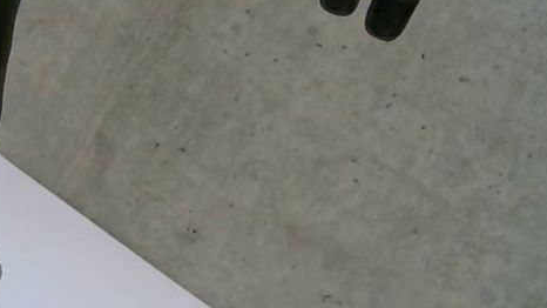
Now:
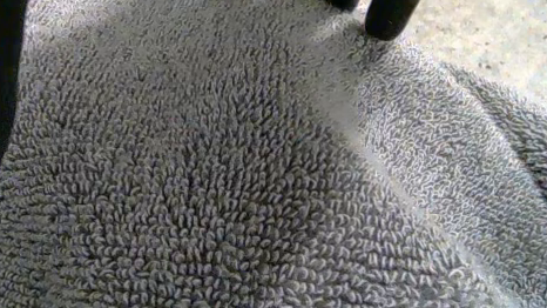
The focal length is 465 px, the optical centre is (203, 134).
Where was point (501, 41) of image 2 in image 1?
[201, 209]
